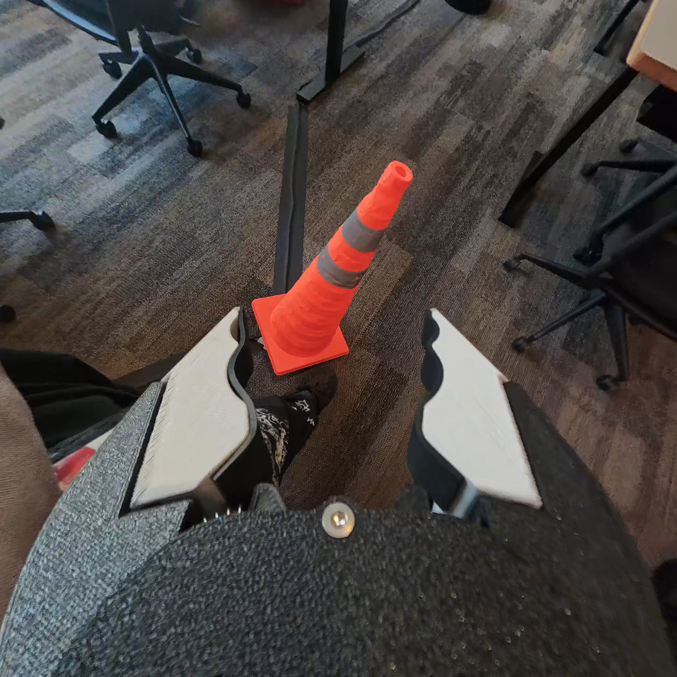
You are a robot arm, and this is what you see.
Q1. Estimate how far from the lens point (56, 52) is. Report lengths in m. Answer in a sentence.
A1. Along the camera's viewing axis, point (56, 52) is 1.39 meters out.

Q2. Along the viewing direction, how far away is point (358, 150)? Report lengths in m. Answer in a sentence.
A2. From where the picture was taken, point (358, 150) is about 1.42 meters away.

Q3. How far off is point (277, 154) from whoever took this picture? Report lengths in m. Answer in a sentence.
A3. As far as I can tell, point (277, 154) is 1.36 meters from the camera.

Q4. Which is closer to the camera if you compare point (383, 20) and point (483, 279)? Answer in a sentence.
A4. Of point (483, 279) and point (383, 20), the one nearer the lens is point (483, 279).

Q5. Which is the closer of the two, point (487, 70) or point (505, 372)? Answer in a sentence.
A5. Between point (487, 70) and point (505, 372), the lens is nearest to point (505, 372).

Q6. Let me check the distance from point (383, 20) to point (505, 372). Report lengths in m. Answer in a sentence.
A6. Going straight from point (383, 20) to point (505, 372) covers 2.26 meters.

